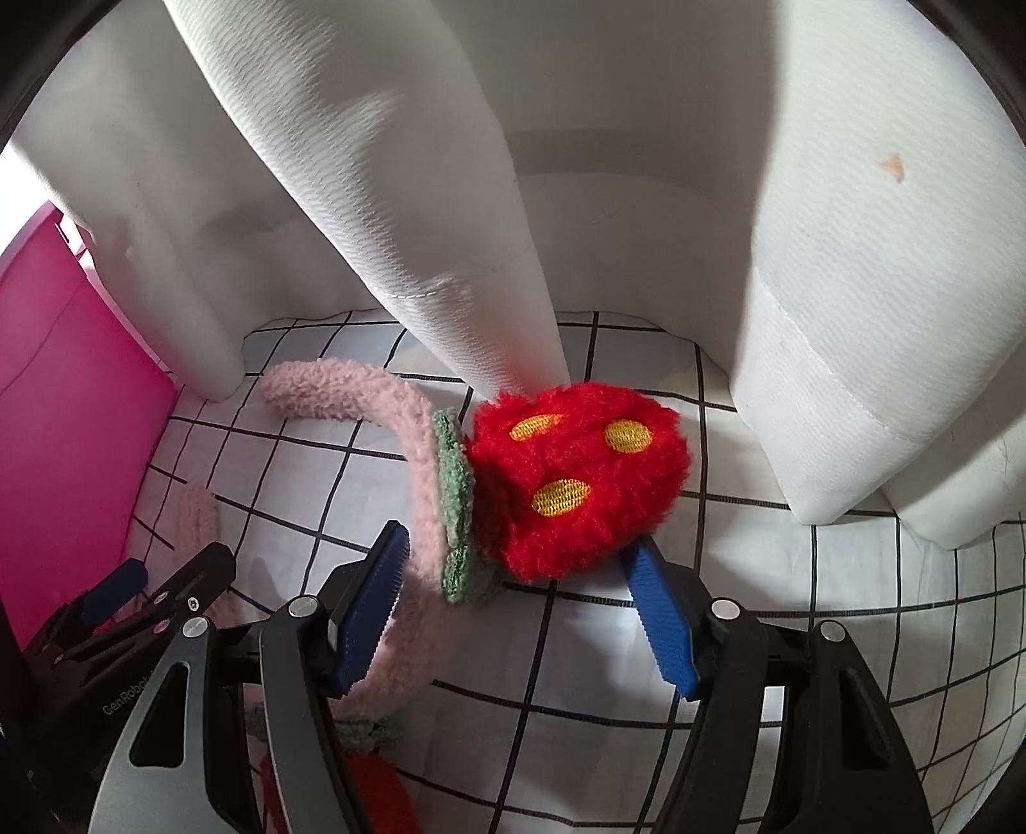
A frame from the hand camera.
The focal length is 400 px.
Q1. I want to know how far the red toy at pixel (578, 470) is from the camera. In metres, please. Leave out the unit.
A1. 0.106

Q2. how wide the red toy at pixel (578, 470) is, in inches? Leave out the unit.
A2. 2.4

